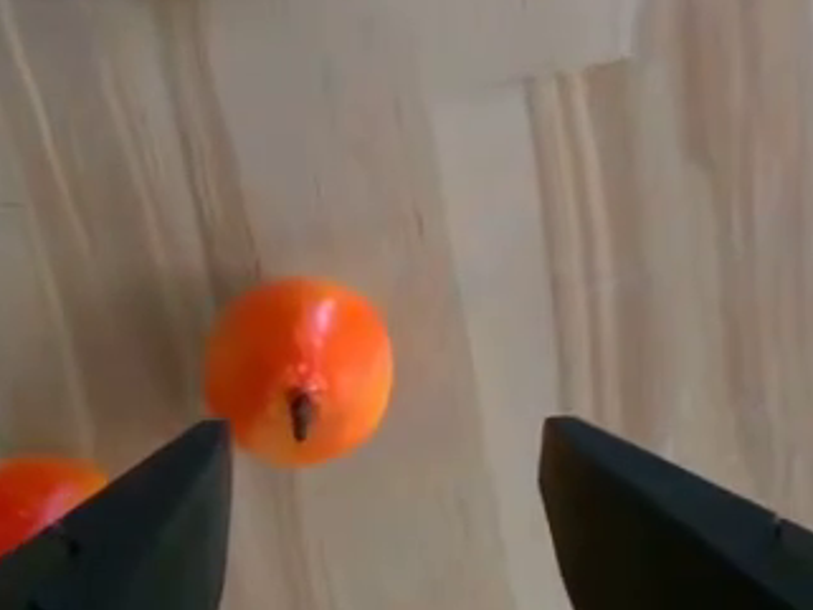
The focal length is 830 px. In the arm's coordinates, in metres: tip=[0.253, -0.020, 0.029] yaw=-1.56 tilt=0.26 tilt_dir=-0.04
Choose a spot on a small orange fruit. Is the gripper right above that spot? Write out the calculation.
Small orange fruit: pixel (297, 355)
Where the gripper would land: (383, 401)
Error right in the picture ≈ -0.015 m
Error up in the picture ≈ 0.008 m
Picture right, in the arm's axes = (cos(yaw), sin(yaw)) = (cos(-1.56), sin(-1.56)) = (0.011, -1.000)
Picture up, in the arm's axes = (-sin(yaw), cos(yaw)) = (1.000, 0.011)
Move = error right × picture right + error up × picture up = -0.015 × (0.011, -1.000) + 0.008 × (1.000, 0.011) = (0.008, 0.015) m
Goal = tip + move = (0.253, -0.020) + (0.008, 0.015) = (0.261, -0.005) m
Length of the move = √(0.008² + 0.015²) = 0.017 m
Lined up (within 0.02 m)? 0.017 < 0.02, so yes
